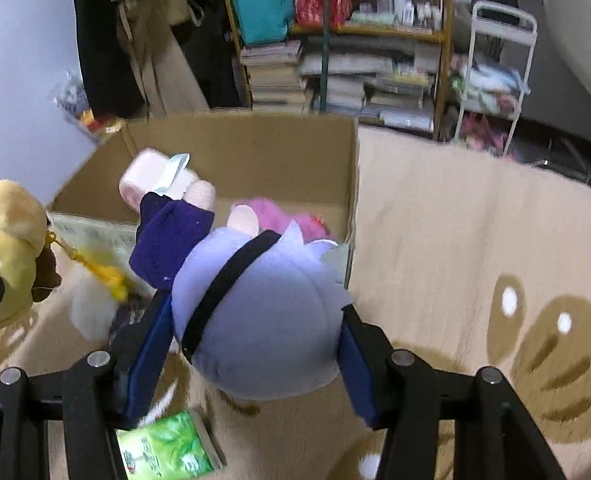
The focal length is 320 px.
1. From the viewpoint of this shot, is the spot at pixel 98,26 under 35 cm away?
no
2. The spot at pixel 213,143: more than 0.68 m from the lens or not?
no
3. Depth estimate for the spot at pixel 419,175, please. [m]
That's 0.370 m.
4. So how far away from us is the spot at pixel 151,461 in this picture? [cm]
Looks like 17.1 cm.
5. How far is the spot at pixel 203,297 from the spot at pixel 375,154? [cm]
Somewhere around 35.9 cm.
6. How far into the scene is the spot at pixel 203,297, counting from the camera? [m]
Its depth is about 0.095 m.
